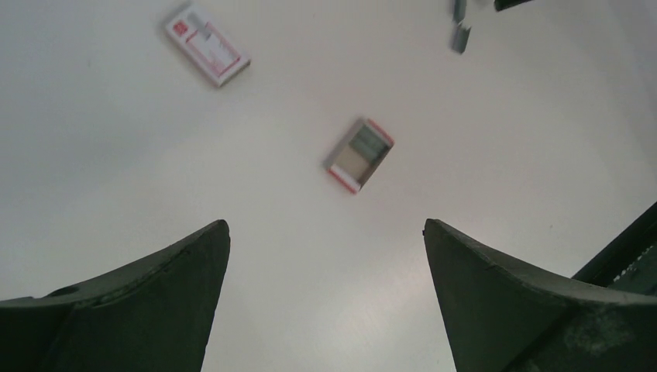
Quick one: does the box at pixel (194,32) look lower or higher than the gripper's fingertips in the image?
The box at pixel (194,32) is higher in the image.
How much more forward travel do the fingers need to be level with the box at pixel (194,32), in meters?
0.214 meters in the pointing direction.
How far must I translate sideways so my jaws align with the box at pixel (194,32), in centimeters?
11.8 centimeters to the left, roughly.
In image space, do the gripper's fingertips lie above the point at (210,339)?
Yes.
